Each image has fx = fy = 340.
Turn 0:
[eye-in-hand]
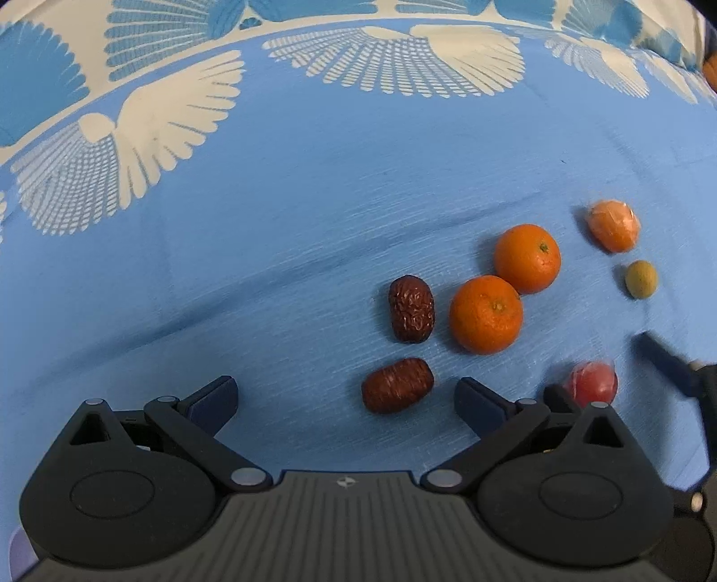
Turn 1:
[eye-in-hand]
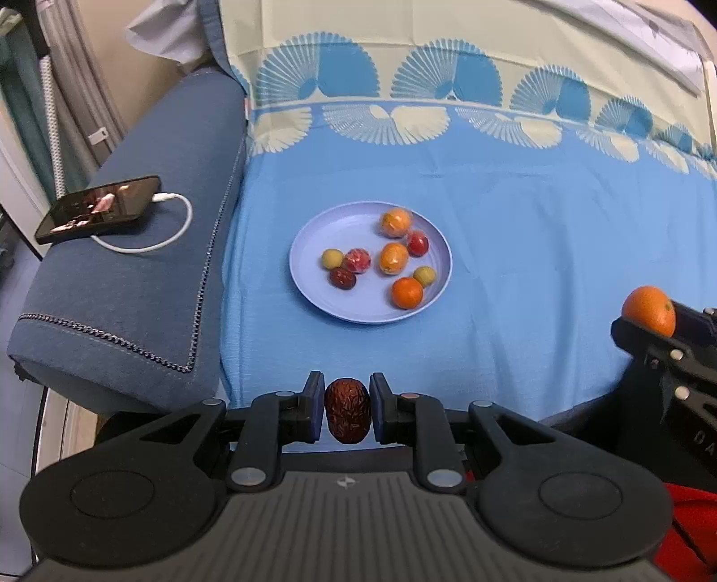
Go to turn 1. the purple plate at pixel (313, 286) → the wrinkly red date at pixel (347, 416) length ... 28.8 centimeters
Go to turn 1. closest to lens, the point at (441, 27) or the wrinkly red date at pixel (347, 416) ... the wrinkly red date at pixel (347, 416)
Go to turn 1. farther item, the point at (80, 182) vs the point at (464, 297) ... the point at (80, 182)
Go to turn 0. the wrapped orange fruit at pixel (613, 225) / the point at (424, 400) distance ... 16.5 centimeters
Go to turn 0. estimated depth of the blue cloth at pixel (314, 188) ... 18.9 centimeters
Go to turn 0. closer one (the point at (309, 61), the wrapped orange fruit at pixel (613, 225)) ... the wrapped orange fruit at pixel (613, 225)
